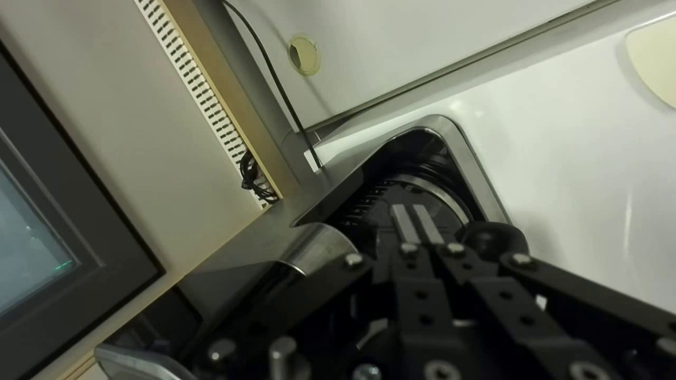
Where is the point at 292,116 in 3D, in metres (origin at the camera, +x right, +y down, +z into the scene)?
(-0.088, -0.141, 0.728)

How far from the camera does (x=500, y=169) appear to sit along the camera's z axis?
43.6cm

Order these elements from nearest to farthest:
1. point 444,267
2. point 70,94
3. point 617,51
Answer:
point 444,267
point 617,51
point 70,94

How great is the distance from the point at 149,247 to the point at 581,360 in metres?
0.605

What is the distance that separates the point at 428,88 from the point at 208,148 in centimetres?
38.5

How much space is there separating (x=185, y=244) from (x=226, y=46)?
351 mm

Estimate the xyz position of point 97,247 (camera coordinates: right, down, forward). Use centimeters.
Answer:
(-33.0, 7.7, 52.8)

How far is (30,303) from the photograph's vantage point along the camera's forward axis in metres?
0.482

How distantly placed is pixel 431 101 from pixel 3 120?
512 millimetres

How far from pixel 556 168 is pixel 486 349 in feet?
1.217

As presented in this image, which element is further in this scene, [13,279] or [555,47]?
[13,279]

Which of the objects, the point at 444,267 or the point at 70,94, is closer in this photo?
the point at 444,267

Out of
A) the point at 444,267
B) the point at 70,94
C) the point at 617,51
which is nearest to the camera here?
the point at 444,267

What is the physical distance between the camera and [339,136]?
1.910 feet

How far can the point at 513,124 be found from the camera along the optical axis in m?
0.405

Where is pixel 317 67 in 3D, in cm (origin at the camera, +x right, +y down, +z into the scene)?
(-3.9, -21.9, 68.8)

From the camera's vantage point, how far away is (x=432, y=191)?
0.407 metres

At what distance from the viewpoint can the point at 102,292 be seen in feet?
1.746

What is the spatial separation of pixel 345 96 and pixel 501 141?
0.334 m

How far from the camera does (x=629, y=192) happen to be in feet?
1.223

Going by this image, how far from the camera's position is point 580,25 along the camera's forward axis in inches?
14.88

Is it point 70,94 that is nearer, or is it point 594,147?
point 594,147

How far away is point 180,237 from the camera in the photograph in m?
0.614
